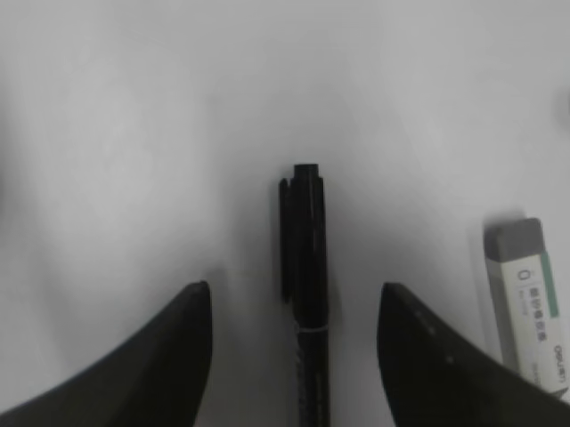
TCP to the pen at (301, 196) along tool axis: 2.1 cm.
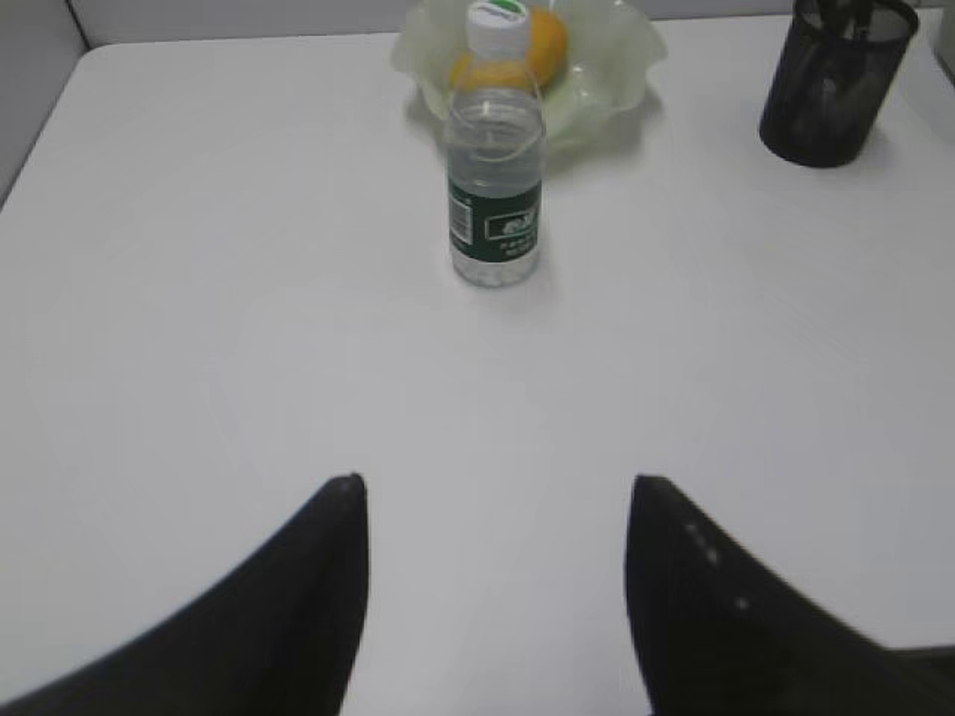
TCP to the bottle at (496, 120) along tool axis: 31.5 cm.
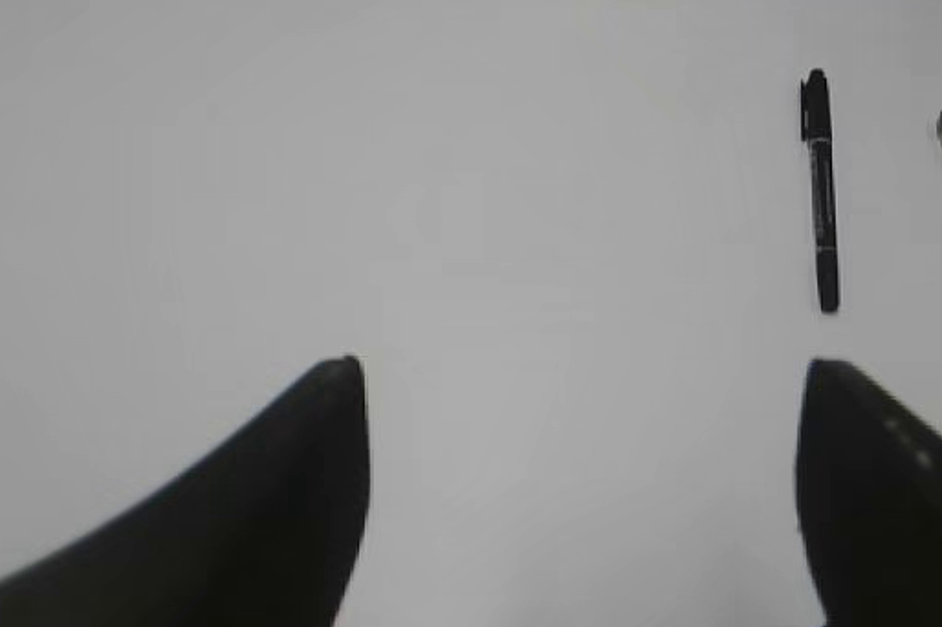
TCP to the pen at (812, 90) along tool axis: 34.9 cm.
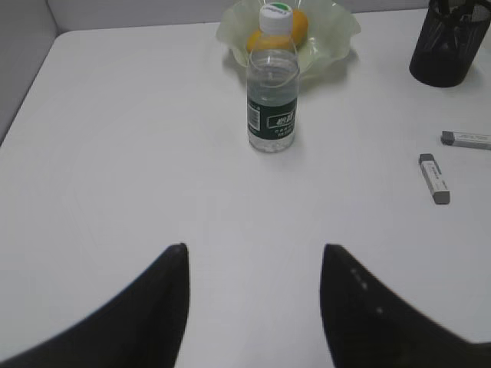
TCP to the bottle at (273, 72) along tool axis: 30.5 cm.
